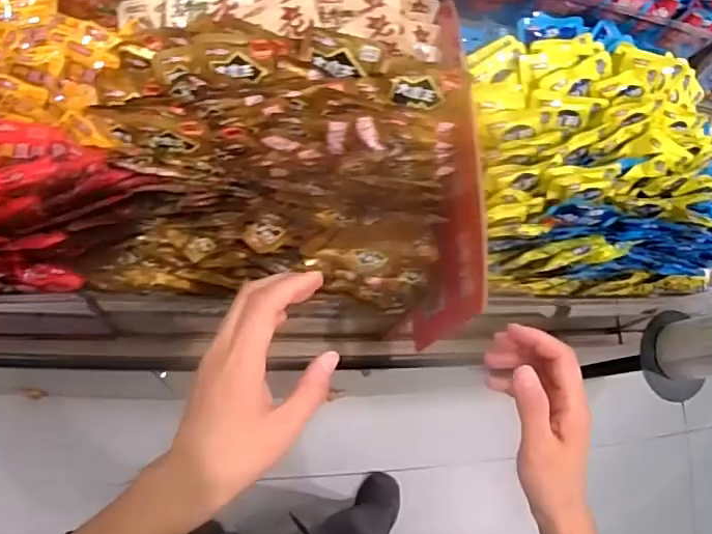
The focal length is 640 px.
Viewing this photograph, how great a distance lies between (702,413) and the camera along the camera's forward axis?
1.442m

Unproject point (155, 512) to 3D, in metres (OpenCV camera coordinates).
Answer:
(-0.115, 0.132, 0.323)

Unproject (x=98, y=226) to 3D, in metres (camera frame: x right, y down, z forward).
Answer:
(-0.192, -0.030, 0.444)

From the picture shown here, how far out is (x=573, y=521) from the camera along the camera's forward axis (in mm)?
358

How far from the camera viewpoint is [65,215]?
0.441m

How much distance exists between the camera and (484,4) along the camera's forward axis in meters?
0.541

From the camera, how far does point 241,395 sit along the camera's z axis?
12.82 inches

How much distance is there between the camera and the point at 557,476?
357mm

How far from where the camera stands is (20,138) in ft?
1.289

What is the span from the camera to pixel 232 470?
1.070 ft

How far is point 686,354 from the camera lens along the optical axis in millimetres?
543
